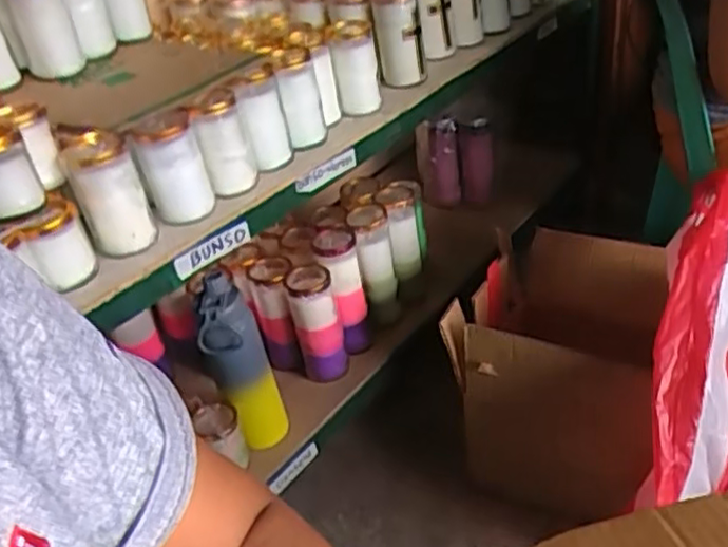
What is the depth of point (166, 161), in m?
0.78
